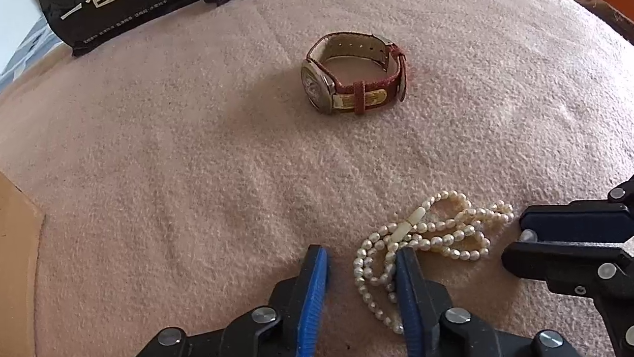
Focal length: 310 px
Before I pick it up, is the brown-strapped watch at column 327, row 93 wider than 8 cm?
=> No
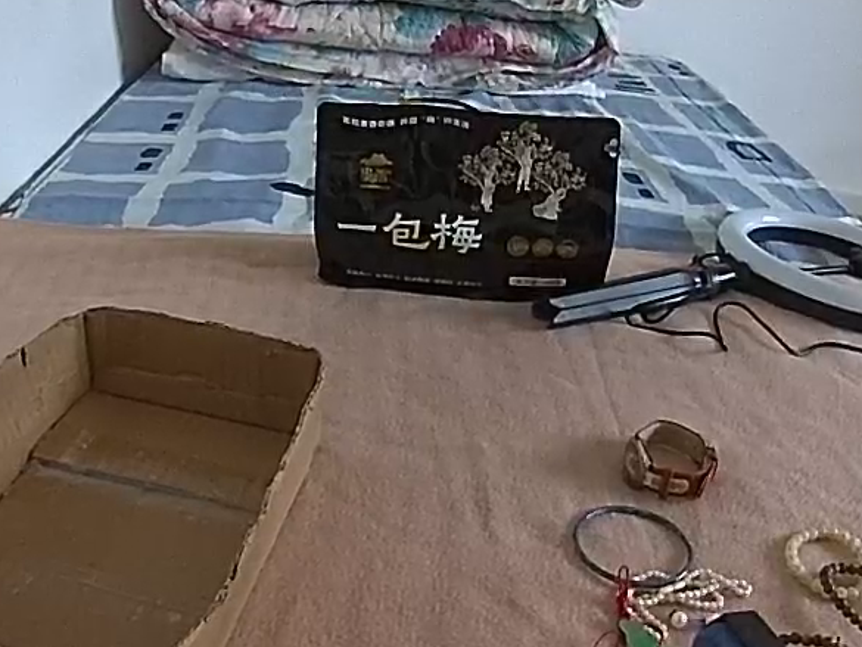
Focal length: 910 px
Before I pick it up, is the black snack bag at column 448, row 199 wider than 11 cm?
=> Yes
